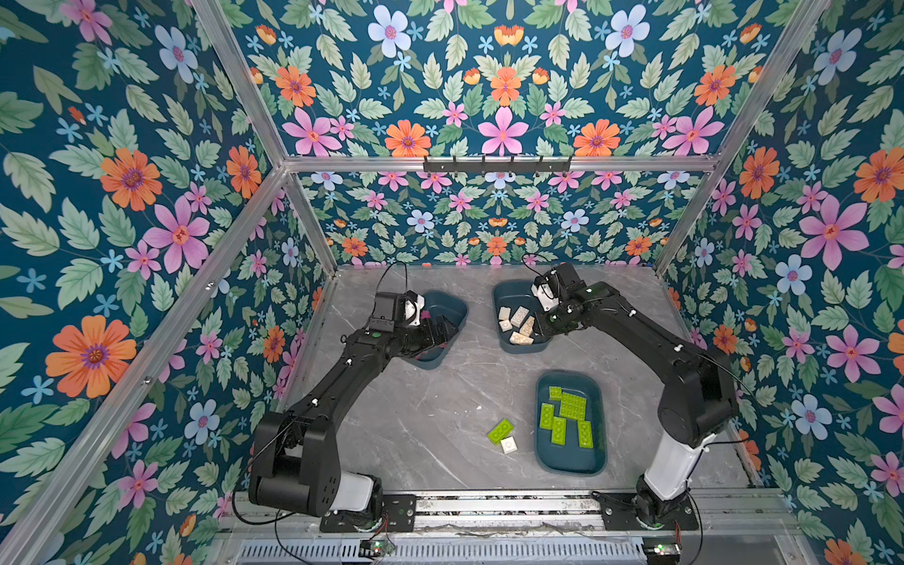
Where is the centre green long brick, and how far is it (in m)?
(547, 415), 0.884 m
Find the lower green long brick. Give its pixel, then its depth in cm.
(504, 427), 87.0 cm
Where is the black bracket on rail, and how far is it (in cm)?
(483, 167), 93.3 cm
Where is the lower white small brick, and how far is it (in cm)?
(508, 445), 83.7 cm
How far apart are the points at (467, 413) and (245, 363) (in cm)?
56.0
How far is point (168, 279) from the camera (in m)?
0.632
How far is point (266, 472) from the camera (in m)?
0.430
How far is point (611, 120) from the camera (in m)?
0.873
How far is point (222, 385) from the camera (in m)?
0.764
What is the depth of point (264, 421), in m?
0.436
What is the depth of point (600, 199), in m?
1.060
